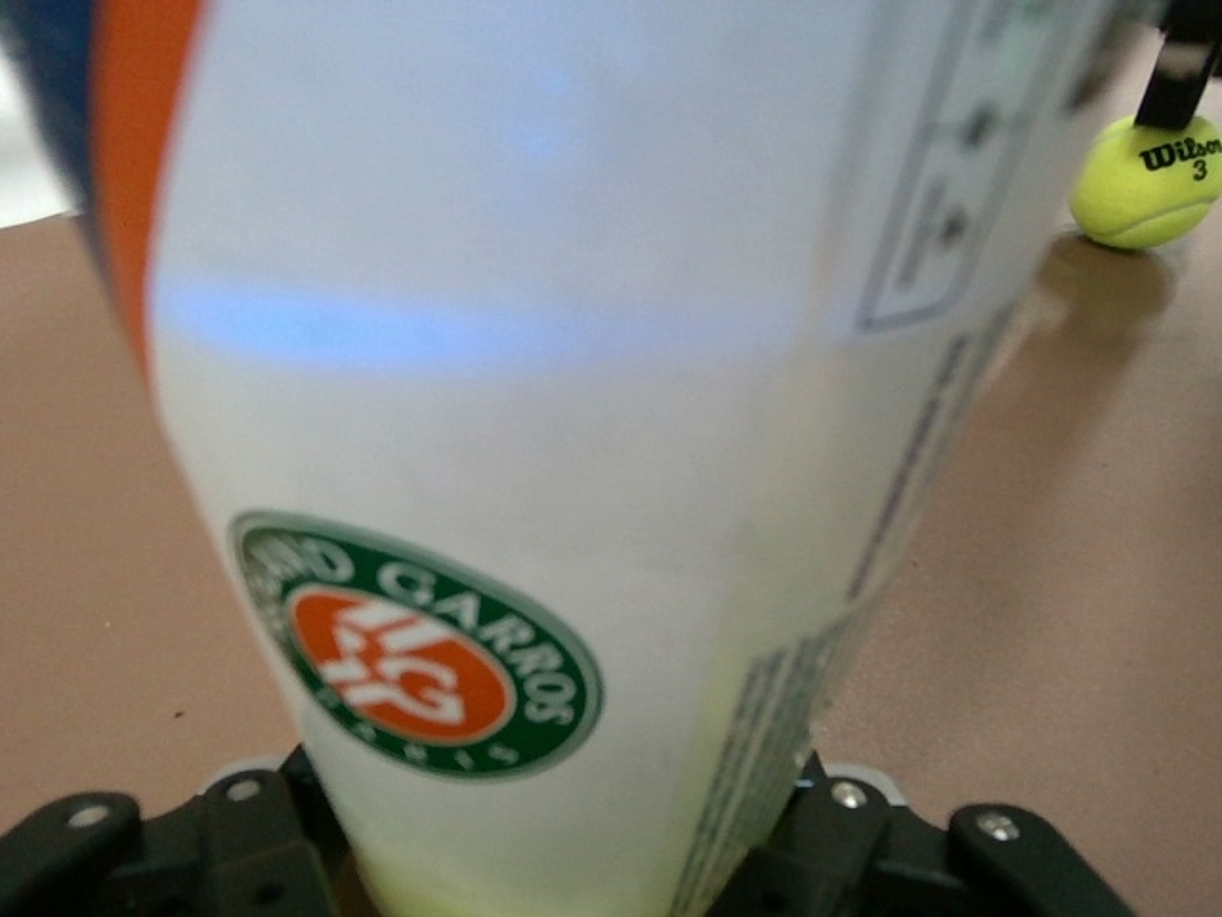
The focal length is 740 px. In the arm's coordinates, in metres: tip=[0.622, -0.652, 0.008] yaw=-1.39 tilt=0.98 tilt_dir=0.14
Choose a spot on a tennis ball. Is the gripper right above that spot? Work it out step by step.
Tennis ball: pixel (1148, 182)
Going straight down, the gripper lands at: (570, 761)
Offset right in the image: about 0.265 m
Offset up in the image: about 0.269 m
Image right, in the arm's axes = (cos(yaw), sin(yaw)) = (cos(-1.39), sin(-1.39)) = (0.180, -0.984)
Image up, in the arm's axes = (-sin(yaw), cos(yaw)) = (0.984, 0.180)
Move = offset right * image right + offset up * image up = 0.265 * (0.180, -0.984) + 0.269 * (0.984, 0.180) = (0.312, -0.212) m
Target = tip + move = (0.622, -0.652) + (0.312, -0.212) = (0.934, -0.864) m
Length of the move = sqrt(0.312^2 + (-0.212)^2) = 0.377 m
Lined up (within 0.02 m)? 0.377 >= 0.02, so no
